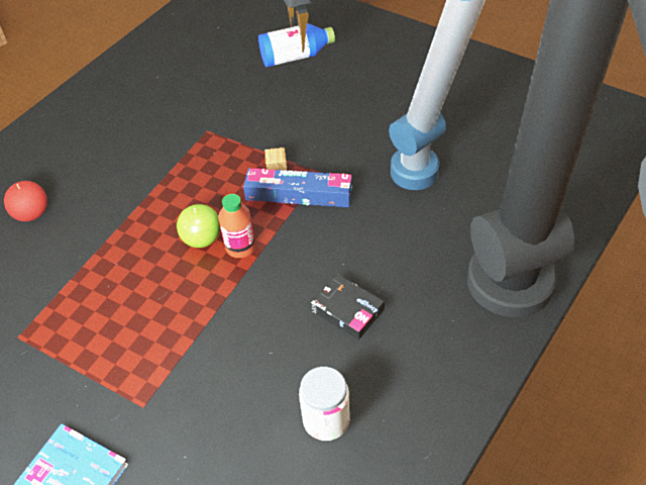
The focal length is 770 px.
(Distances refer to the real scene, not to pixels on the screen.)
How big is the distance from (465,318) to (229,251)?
0.413m

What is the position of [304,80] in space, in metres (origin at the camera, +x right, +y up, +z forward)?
(-0.040, 0.343, 1.626)

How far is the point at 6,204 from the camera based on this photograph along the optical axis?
136.7 centimetres

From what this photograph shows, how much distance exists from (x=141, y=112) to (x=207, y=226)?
416 millimetres

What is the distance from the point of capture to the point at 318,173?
1.397 metres

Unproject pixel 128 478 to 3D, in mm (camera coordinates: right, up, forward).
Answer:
(-277, -337, 1087)

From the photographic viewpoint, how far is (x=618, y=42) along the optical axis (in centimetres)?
272.3

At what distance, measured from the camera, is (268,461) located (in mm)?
1096

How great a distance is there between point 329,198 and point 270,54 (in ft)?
1.025

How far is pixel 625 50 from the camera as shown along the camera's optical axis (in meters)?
2.697

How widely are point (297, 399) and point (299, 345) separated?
0.313ft

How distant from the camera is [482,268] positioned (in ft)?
3.968

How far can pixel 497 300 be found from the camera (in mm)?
1212

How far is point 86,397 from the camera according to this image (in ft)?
3.844

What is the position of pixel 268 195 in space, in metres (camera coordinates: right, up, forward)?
(-0.098, 0.085, 1.395)

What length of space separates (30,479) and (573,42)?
909 millimetres

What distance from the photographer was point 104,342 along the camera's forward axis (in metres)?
1.233

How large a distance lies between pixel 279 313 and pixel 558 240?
44.8 centimetres
